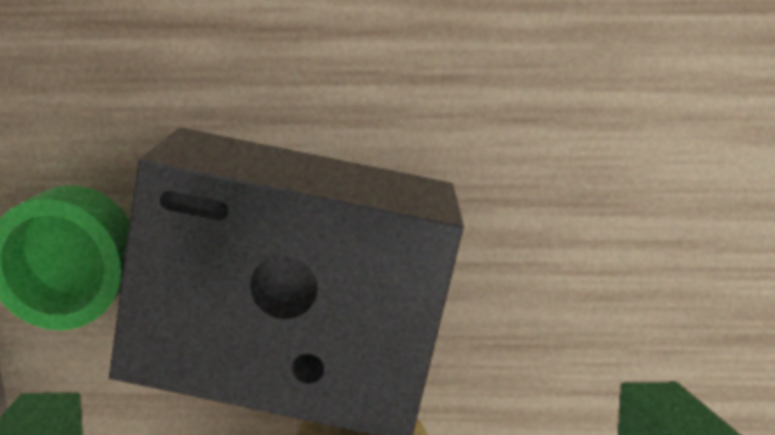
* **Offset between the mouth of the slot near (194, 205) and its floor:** 0.006 metres
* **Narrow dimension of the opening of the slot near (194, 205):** 0.004 metres
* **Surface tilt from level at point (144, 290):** 0°
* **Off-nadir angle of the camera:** 17°
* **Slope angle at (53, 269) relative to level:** 0°
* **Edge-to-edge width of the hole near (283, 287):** 0.014 metres
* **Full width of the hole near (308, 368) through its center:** 0.007 metres
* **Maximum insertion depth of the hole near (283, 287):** 0.009 metres
